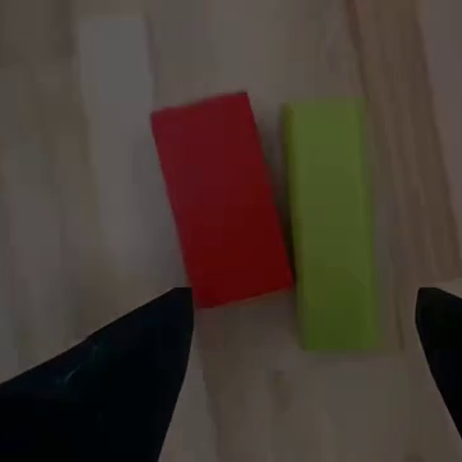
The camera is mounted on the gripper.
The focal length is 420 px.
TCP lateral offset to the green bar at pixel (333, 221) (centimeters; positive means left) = -0.9
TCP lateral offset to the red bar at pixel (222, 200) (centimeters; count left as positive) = 2.3
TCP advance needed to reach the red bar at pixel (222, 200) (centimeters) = 1.8
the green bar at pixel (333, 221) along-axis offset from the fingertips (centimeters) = 2.4
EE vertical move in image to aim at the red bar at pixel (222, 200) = up
